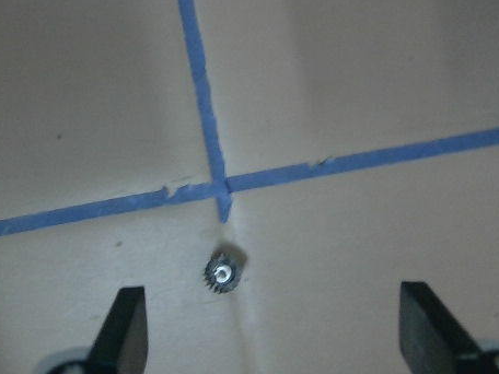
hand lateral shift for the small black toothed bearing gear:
Left by 0.019 m.
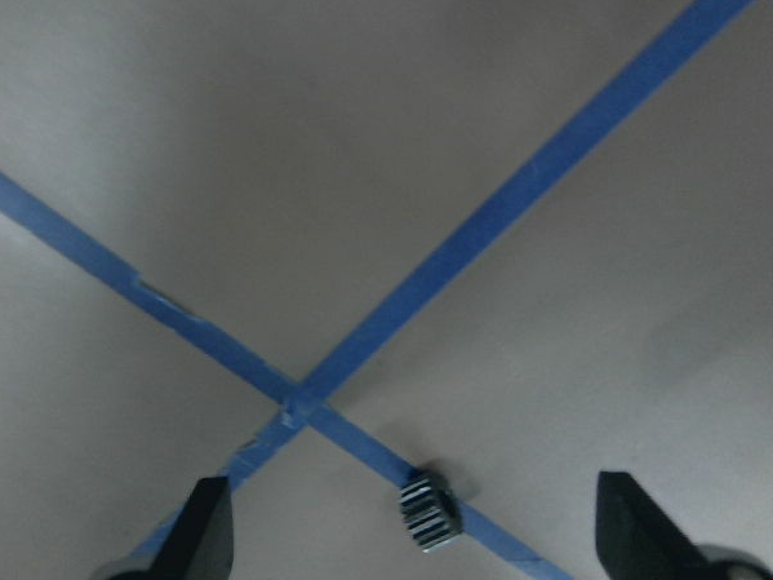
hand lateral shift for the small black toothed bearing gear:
Right by 0.009 m.
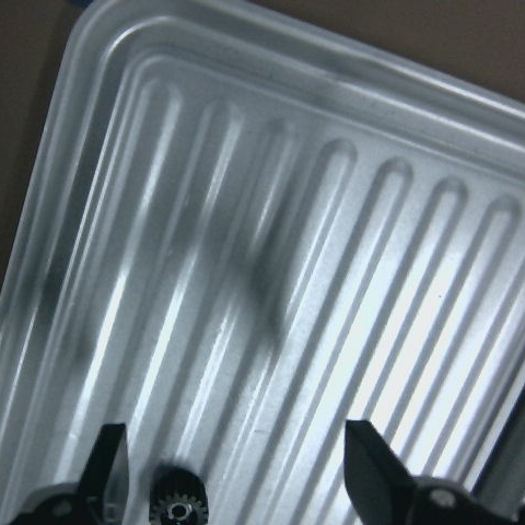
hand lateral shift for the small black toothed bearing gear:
Left by 0.019 m.
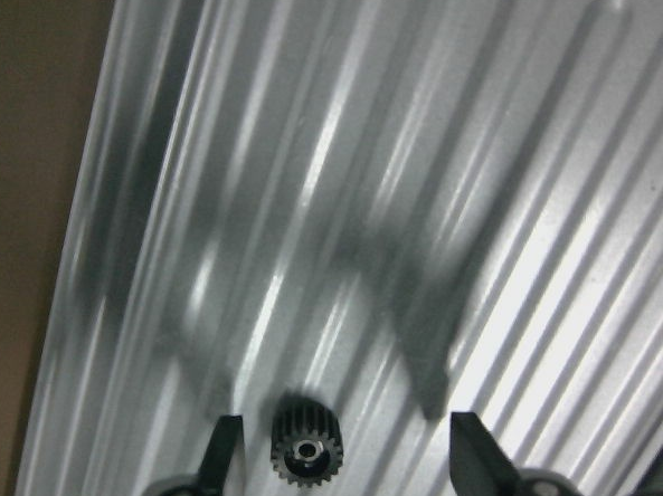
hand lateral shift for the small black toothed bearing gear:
Left by 0.012 m.
